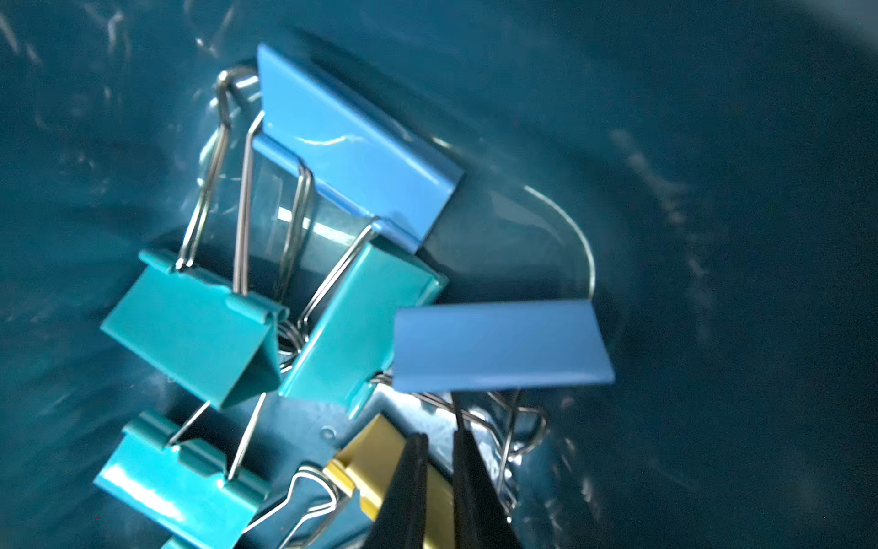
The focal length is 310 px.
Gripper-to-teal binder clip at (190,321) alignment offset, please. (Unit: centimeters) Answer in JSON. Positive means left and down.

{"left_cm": 7.1, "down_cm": -3.7}

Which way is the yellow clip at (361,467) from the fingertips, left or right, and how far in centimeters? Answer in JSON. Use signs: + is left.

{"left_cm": 2.2}

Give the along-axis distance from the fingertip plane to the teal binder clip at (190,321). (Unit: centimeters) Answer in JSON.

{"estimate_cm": 1.1}

